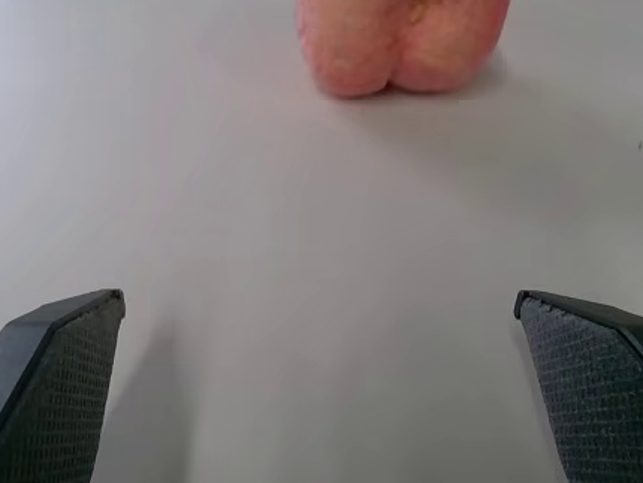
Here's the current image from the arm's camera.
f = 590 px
Input: From the camera's viewpoint, is pixel (184, 431) closer in than pixel (323, 75)?
Output: yes
Input: What distance is pixel (121, 329) from the camera at?
Output: approximately 11.8 centimetres
Input: Report the point-to-point distance between pixel (310, 465) and pixel (213, 431).
Output: approximately 1.8 centimetres
Input: How far away from the viewer does pixel (205, 411) sit?
Output: approximately 10.5 centimetres
Input: What's the distance from my viewpoint to pixel (213, 431)?
Output: approximately 10.2 centimetres
Input: What is the distance between pixel (184, 431) and pixel (205, 411), measured point to point?
Output: approximately 0.5 centimetres
